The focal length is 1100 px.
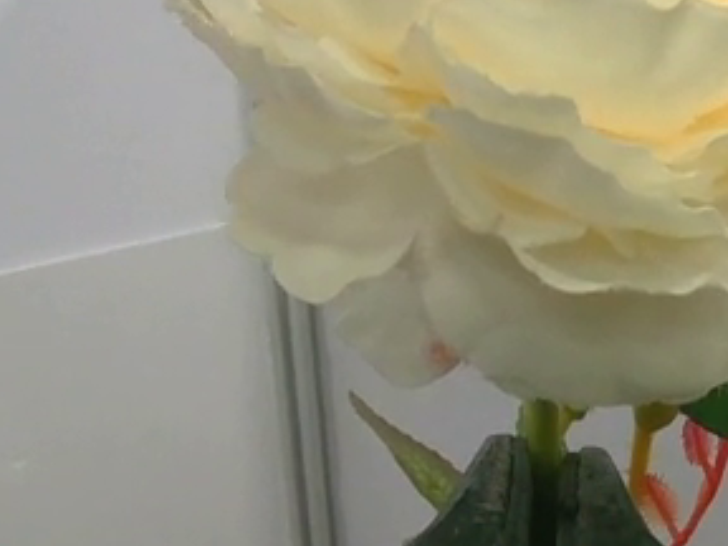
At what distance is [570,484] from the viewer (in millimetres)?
121

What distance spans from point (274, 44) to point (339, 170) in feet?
0.04

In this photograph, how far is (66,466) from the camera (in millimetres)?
675

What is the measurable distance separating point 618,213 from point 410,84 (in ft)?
0.06

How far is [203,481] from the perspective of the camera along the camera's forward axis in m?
0.77

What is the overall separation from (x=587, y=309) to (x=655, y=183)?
13mm

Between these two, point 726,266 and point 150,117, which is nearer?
point 726,266

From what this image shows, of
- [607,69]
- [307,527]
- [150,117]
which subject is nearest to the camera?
[607,69]

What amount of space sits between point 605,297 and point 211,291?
69.4 cm

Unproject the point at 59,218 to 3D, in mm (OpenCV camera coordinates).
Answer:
(-171, -30, 669)

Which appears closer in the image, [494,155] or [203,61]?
[494,155]

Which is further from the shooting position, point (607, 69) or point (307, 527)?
point (307, 527)

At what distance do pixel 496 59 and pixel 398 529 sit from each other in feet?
2.56

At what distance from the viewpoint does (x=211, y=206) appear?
0.77 metres

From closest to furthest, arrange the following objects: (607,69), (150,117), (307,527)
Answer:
1. (607,69)
2. (150,117)
3. (307,527)

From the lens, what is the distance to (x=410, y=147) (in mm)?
91

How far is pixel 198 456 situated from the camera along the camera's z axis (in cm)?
76.3

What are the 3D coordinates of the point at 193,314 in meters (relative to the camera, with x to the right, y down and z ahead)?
(-0.110, 0.029, 0.758)

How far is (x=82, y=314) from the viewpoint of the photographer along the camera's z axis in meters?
0.68

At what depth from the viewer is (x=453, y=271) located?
93 mm

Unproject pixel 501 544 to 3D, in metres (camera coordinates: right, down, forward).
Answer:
(0.013, 0.026, 0.101)

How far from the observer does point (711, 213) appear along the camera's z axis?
0.08 metres
